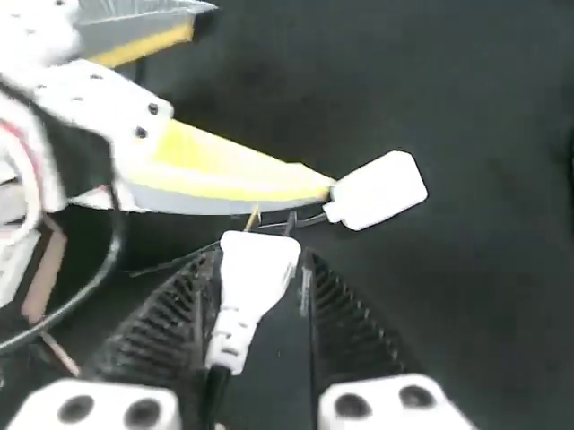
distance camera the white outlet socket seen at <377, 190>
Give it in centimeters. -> 23.3 cm
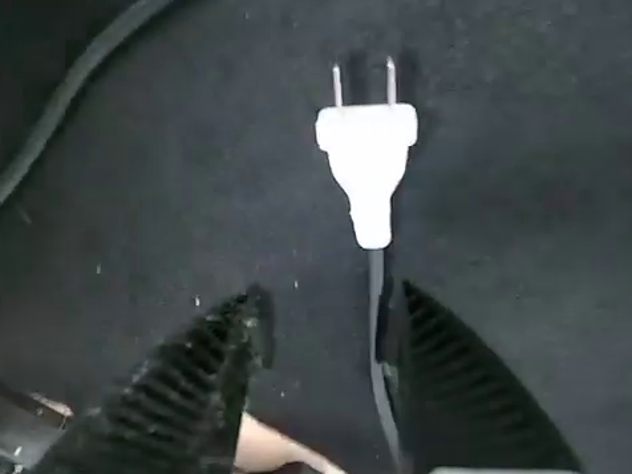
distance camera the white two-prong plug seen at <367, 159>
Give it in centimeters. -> 15.1 cm
